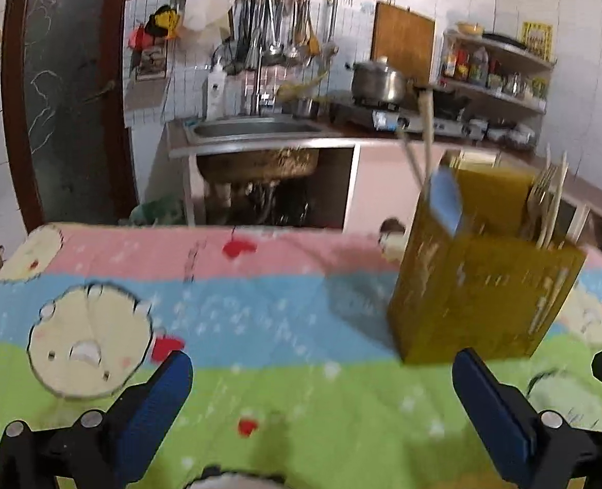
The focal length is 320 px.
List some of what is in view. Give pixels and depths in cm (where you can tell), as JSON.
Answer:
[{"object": "tablecloth", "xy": [268, 297], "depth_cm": 31.0}, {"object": "sink counter", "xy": [258, 134], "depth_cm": 94.3}, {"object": "yellow perforated utensil holder", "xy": [485, 291], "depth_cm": 21.0}, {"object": "blue-handled utensil", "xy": [447, 199], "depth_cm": 23.7}, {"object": "pot", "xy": [380, 86], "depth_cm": 118.2}, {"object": "dark door", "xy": [62, 90]}]

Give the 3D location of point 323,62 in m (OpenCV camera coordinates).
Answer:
(0.098, -0.890, 1.367)

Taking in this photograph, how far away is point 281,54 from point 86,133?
0.941 meters

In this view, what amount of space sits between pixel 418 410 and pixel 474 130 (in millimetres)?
1550

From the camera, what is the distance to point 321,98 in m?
1.426

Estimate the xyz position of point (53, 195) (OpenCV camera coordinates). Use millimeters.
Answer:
(-1208, -258, 1191)

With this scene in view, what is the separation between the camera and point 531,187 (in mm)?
244

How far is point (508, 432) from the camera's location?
0.197 feet

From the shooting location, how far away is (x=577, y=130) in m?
1.311

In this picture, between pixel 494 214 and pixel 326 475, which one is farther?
pixel 494 214

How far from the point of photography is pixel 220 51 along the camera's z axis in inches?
46.28

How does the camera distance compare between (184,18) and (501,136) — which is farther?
(501,136)

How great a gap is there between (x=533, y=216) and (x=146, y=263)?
16.64 inches

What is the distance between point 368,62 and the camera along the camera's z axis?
1191mm

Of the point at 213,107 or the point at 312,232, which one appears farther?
the point at 213,107

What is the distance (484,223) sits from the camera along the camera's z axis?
0.263 metres

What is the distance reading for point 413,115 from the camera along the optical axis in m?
1.221

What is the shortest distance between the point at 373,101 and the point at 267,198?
0.622 m
